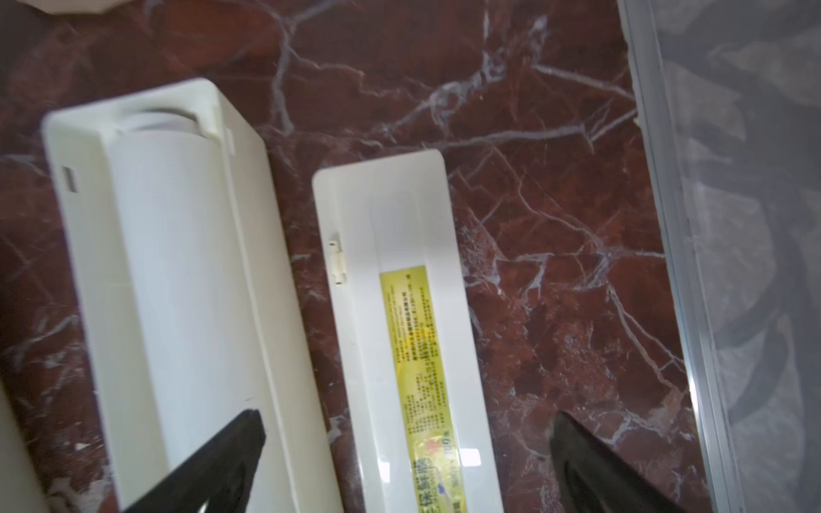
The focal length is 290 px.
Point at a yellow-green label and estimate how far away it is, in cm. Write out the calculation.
Pixel: (409, 308)
Endpoints: (399, 397), (446, 389)
Size in the image = √((446 − 399)² + (397 − 389)²) = 48 px
Physical size ≈ 3.3 cm
Depth = focal length × physical size / size in the image = 290 × 3.3 / 48 = 19.9 cm
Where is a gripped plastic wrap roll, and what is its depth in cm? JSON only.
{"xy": [206, 367], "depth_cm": 14.9}
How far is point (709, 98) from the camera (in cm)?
24.7
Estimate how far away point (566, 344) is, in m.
0.22
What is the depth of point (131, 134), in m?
0.15
